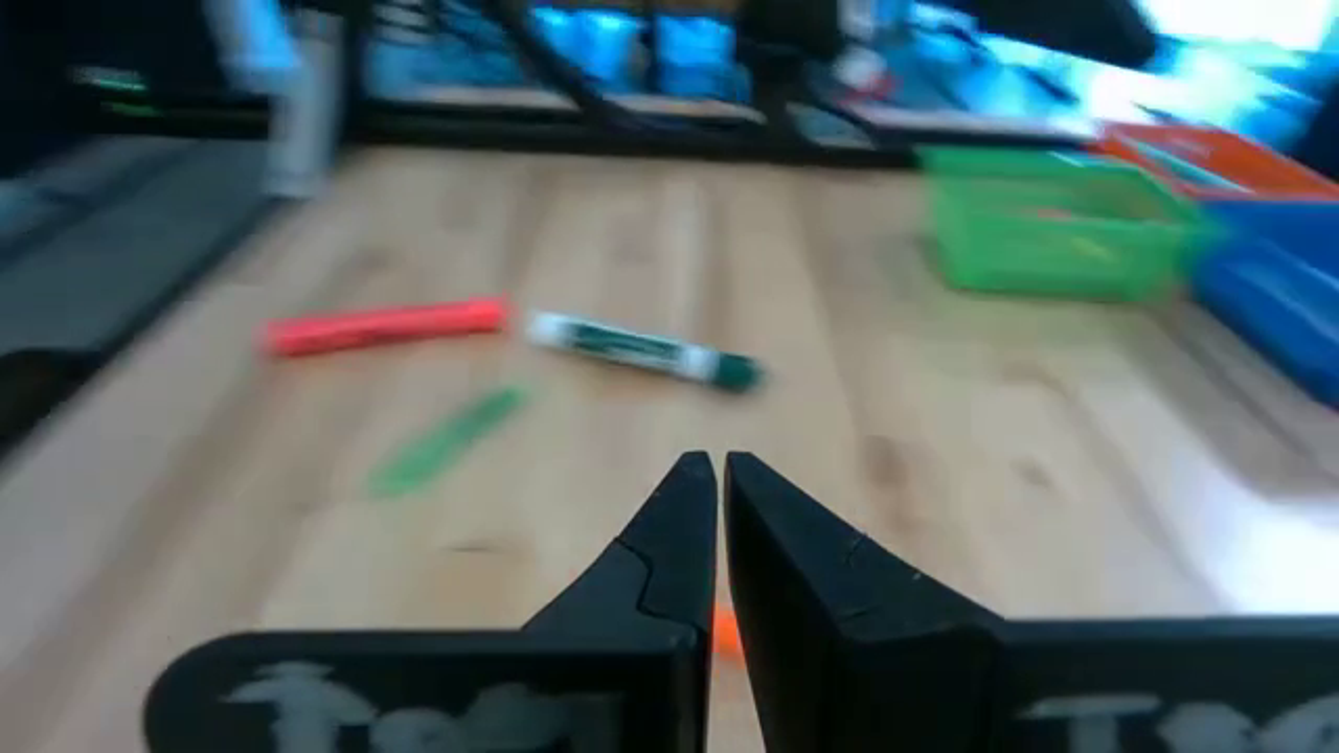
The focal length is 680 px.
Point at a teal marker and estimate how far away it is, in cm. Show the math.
Location: (672, 356)
Edges: (529, 322), (761, 379)
Span in the image = sqrt((761 - 529)^2 + (379 - 322)^2) = 239 px
Physical span: about 12.4 cm
Distance from the camera = focal length * physical span / span in the image = 680 * 12.4 / 239 = 35.3 cm
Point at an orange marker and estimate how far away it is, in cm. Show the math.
Location: (304, 335)
Edges: (264, 340), (507, 313)
Span in the image = sqrt((507 - 264)^2 + (340 - 313)^2) = 244 px
Physical span: about 12.0 cm
Distance from the camera = focal length * physical span / span in the image = 680 * 12.0 / 244 = 33.4 cm
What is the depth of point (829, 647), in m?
0.061
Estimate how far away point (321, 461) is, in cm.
29.3
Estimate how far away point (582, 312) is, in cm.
39.6
